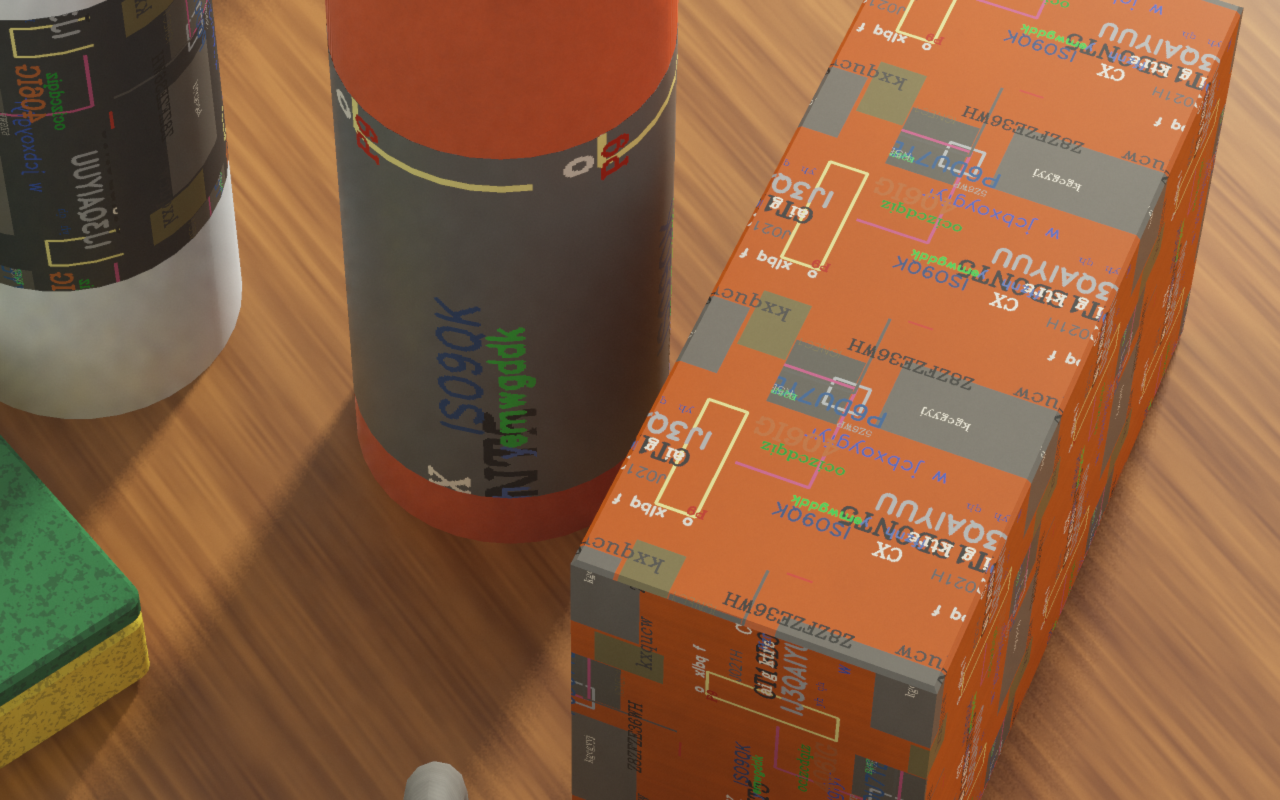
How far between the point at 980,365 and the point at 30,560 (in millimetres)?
180

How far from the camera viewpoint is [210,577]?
78.5 centimetres

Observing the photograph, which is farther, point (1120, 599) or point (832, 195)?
point (1120, 599)

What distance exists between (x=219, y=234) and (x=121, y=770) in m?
0.105

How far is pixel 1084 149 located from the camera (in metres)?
0.724

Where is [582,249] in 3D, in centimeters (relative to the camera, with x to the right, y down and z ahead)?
(-1.0, -2.6, 72.4)

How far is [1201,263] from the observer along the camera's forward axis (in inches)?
32.73

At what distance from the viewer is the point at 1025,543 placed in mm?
700

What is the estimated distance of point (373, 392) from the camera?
773 mm

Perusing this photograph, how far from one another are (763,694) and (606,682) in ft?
0.100

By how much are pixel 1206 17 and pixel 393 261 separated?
0.491 ft

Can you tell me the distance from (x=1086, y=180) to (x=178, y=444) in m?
0.190

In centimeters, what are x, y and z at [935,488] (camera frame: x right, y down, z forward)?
(4.8, 1.4, 68.1)

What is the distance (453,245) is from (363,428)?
0.082m

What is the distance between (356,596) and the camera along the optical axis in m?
0.783

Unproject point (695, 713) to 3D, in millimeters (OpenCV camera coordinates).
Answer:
(9, 52, 692)

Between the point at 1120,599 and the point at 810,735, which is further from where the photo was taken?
the point at 1120,599

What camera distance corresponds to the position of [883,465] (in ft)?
2.243

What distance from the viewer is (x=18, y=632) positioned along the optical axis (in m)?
0.747

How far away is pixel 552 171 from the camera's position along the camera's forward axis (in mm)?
703
